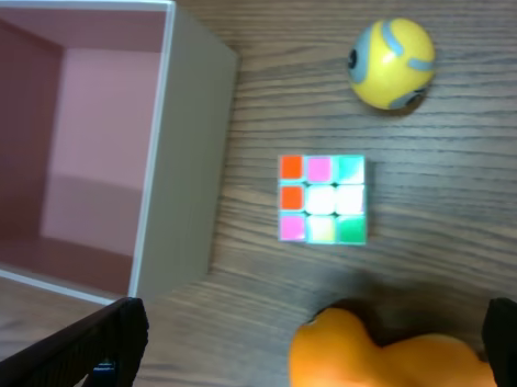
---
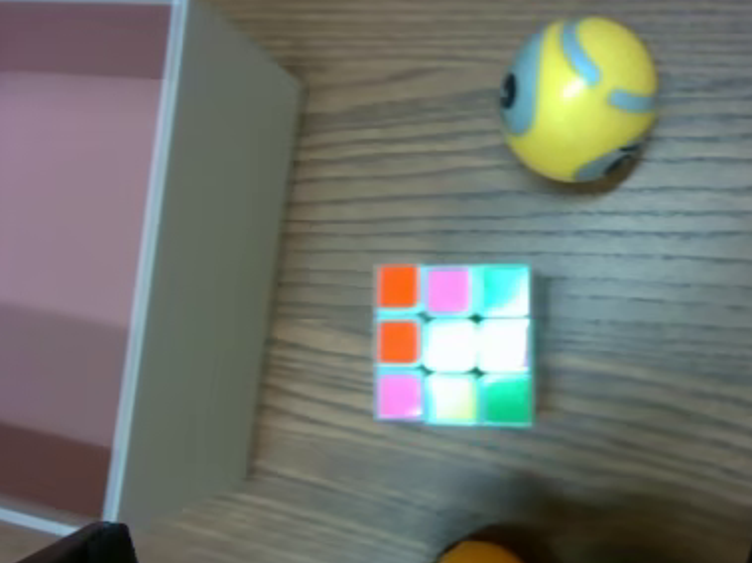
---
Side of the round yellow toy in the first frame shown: right.
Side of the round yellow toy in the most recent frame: right.
